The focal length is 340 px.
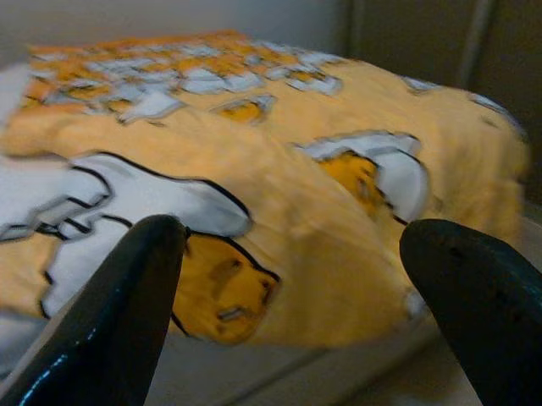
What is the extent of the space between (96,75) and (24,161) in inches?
19.04

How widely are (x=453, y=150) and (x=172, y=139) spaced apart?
0.403 m

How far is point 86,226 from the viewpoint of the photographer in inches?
13.90

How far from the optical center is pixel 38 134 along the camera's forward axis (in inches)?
18.78

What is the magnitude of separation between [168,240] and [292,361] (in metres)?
0.487

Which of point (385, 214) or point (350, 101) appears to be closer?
point (385, 214)

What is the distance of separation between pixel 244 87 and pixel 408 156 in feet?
1.274

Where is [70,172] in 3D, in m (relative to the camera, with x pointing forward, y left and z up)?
(0.397, 0.228, 0.033)

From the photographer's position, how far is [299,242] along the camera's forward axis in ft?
1.255

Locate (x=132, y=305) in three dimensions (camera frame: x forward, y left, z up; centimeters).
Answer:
(6.6, 2.6, -2.0)

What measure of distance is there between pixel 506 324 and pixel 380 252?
35.3 centimetres

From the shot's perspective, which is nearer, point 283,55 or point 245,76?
point 245,76

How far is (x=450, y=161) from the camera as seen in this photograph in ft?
1.647

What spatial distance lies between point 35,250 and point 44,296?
4.9cm

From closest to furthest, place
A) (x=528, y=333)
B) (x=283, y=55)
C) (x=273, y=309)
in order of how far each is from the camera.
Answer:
(x=528, y=333) < (x=273, y=309) < (x=283, y=55)

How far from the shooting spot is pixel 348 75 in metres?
0.747

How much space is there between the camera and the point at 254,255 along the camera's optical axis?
1.233ft

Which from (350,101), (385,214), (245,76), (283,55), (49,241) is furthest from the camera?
(283,55)

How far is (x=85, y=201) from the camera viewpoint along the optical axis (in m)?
0.374

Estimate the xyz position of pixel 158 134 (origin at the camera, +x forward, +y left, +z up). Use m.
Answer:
(0.433, 0.138, 0.083)

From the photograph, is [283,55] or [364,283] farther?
[283,55]

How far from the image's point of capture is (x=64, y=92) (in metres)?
0.769

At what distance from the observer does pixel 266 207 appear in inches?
14.73
